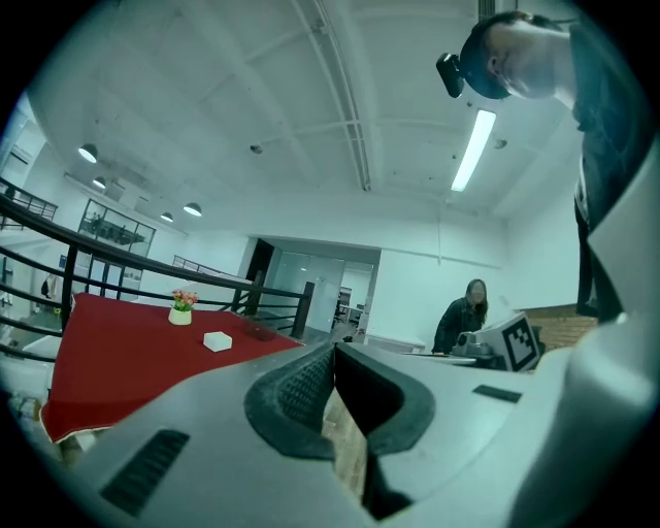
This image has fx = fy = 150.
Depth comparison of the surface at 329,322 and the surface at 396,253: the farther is the surface at 329,322.
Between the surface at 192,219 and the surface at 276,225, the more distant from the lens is the surface at 192,219.
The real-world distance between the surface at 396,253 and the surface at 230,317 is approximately 2.67 m.
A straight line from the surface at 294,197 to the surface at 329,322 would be 3.91 m long.
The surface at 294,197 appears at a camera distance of 3.80 m.
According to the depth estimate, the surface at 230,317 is 1.15 m from the camera.
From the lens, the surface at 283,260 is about 5.95 m away.
